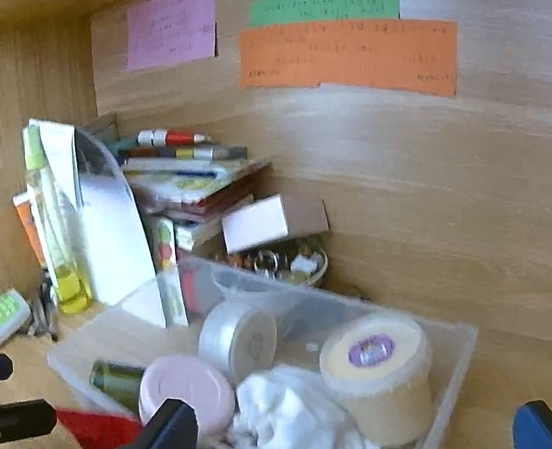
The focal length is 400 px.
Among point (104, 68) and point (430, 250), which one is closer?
point (430, 250)

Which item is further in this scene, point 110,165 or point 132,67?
point 132,67

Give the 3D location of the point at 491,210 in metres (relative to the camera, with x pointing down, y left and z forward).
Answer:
(-0.017, -0.177, 0.303)

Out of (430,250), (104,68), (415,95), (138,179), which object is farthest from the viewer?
(104,68)

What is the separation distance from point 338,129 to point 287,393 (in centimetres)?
23.4

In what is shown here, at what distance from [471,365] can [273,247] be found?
204 mm

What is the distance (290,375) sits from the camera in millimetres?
257

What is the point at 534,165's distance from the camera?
0.270m

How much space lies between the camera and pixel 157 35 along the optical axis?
16.94 inches

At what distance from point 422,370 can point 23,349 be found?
0.410 m

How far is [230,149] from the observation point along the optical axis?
1.315 ft

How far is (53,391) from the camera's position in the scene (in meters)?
0.315

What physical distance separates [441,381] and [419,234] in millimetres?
144

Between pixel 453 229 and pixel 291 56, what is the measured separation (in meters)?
0.216

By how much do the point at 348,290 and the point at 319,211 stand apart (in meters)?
0.088

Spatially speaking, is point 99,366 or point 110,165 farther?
point 110,165

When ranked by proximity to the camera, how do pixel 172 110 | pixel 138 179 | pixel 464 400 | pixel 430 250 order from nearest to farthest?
pixel 464 400, pixel 430 250, pixel 138 179, pixel 172 110

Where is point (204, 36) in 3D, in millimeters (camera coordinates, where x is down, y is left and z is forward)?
(-201, 83, 398)

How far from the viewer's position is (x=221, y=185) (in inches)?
13.64

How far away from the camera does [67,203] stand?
1.375 ft

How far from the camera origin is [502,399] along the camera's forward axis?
0.834ft

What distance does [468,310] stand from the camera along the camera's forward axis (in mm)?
340

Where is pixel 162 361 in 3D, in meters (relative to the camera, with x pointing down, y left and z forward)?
(0.085, 0.076, 0.245)
